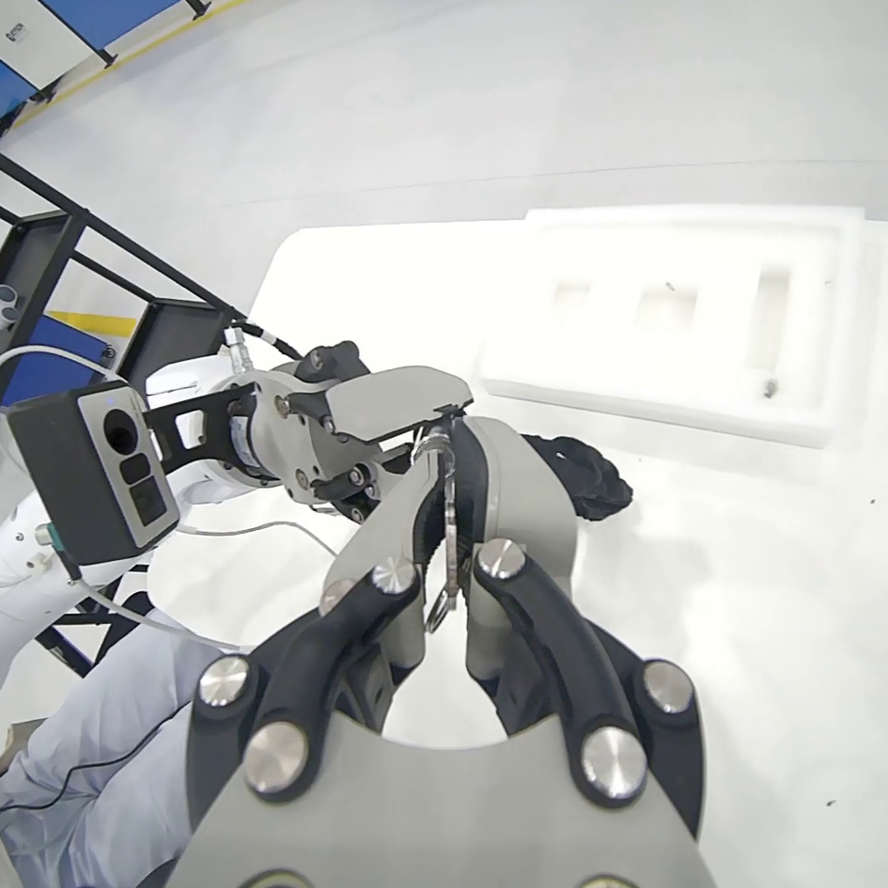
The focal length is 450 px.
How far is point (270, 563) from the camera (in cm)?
54.7
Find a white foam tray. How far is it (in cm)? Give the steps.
Location: (672, 376)
Edge pixels: (519, 278), (851, 331)
Apparent size = √((851 − 519)² + (331 − 278)²) = 336 px
Physical size ≈ 30.0 cm
Distance = focal length × physical size ÷ apparent size = 450 × 30.0 ÷ 336 = 40.2 cm
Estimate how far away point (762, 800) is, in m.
0.309
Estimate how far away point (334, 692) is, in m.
0.067
